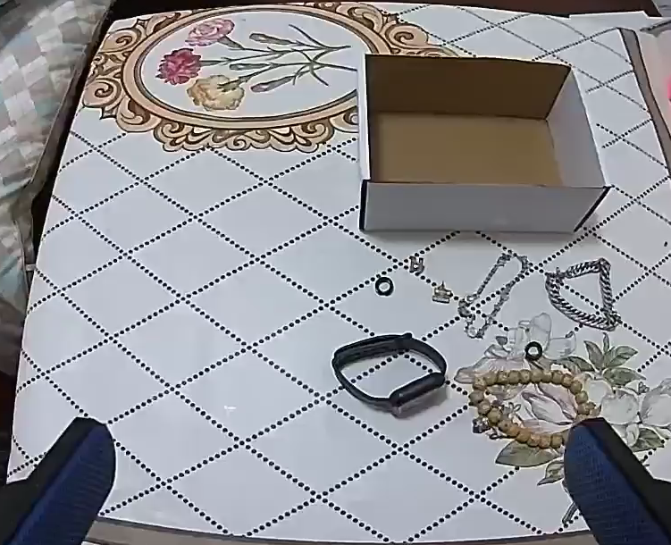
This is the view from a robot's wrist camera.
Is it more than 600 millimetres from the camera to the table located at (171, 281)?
no
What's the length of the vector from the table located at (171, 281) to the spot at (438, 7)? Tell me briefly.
About 381 millimetres, straight-line.
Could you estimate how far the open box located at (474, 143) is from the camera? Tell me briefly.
446 millimetres.
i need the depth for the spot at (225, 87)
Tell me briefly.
The spot at (225, 87) sits about 472 millimetres away.
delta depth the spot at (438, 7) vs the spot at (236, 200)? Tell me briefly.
About 89 millimetres.
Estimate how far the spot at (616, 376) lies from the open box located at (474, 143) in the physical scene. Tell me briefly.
About 223 millimetres, straight-line.
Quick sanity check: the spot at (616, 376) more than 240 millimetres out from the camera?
yes
